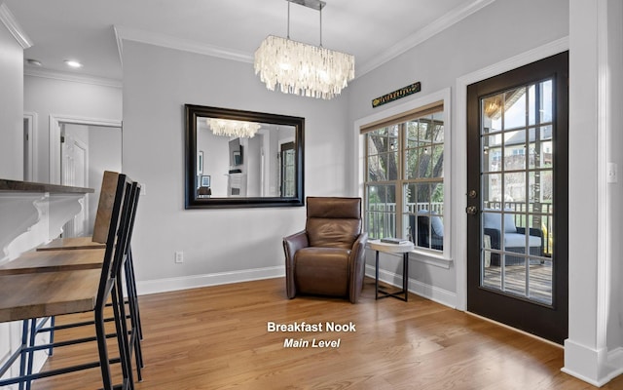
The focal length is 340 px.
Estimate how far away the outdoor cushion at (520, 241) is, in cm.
250.6
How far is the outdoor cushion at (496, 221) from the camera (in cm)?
263.6
